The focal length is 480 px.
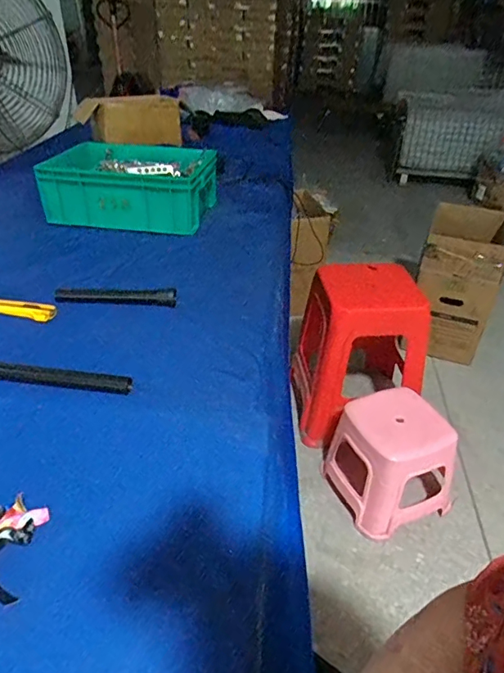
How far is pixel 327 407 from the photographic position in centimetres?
155.3

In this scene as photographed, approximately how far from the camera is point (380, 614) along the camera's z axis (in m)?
1.13

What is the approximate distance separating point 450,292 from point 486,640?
1.63 meters

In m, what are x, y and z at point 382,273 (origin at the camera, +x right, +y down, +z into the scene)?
(0.385, -0.187, 1.408)

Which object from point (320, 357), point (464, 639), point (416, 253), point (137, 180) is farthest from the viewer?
point (416, 253)

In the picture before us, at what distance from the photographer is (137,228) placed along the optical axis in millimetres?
1228

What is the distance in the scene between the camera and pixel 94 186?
1.18 metres

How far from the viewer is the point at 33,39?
58.36 inches

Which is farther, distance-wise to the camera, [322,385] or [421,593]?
[322,385]

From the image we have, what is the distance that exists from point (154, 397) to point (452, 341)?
130.4 cm

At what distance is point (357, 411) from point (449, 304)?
80.7cm

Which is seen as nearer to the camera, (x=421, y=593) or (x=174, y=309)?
(x=174, y=309)

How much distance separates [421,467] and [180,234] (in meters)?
0.87

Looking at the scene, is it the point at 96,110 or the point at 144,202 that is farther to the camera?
the point at 96,110

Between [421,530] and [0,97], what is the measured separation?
5.972 feet

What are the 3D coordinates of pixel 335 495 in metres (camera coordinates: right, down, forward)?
(0.247, 0.469, 1.405)

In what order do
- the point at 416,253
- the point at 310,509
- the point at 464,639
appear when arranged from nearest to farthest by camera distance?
the point at 464,639 → the point at 310,509 → the point at 416,253

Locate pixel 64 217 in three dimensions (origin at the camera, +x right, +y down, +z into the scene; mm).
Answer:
(-487, -309, 1236)

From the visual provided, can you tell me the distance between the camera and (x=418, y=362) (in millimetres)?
1747

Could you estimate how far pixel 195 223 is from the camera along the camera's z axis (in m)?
1.21

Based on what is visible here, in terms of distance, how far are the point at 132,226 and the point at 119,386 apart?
659 mm

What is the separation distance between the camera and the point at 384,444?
4.052ft

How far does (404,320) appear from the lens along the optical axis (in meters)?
1.39
